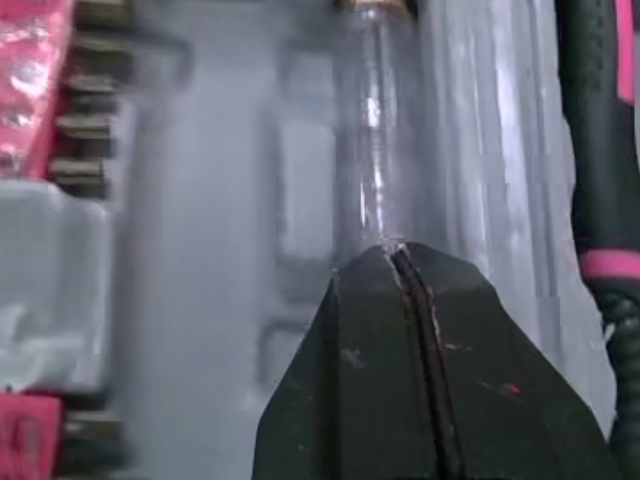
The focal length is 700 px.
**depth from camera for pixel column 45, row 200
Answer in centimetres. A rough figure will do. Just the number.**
11

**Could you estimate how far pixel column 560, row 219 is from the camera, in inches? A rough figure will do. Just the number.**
4

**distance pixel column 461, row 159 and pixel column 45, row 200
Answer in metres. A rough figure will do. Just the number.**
0.07

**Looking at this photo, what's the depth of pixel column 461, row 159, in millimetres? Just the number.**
115

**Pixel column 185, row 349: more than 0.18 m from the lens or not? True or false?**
False.

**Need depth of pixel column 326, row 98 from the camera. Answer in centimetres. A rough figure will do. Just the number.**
12

